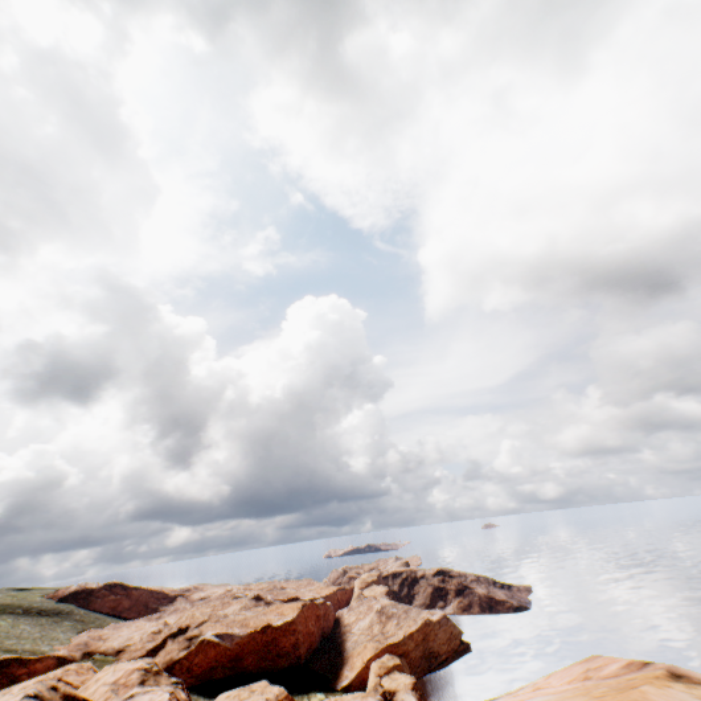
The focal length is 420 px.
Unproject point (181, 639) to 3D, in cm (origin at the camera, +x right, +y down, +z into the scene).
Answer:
(-2465, 4259, 6098)

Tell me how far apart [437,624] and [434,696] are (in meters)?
11.5

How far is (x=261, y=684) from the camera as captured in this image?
52.5 meters

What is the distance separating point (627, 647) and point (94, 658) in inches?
3273

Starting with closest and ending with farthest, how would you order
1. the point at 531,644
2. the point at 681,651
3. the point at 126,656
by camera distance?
the point at 126,656 → the point at 681,651 → the point at 531,644

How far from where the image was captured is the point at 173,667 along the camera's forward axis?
57.1m

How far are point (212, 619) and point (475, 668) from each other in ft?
144

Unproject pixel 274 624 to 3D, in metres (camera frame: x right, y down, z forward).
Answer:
(-12.28, 44.38, 67.18)

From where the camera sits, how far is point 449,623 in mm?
72543

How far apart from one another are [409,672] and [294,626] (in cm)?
1917

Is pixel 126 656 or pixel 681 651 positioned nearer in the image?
pixel 126 656

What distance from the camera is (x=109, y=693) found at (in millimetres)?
41768

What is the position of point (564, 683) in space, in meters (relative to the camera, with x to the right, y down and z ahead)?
(3.72, 5.89, 7.48)

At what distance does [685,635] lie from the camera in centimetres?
7187

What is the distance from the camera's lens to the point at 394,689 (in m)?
56.6

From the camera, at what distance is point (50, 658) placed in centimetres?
5316

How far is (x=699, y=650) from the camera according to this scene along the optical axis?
2589 inches

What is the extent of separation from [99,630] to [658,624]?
99625mm

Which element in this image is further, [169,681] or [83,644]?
[83,644]

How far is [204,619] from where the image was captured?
7054 cm

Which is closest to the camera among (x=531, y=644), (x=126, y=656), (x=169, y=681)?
(x=169, y=681)

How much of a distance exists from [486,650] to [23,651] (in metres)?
73.6

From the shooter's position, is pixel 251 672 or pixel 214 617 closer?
pixel 251 672
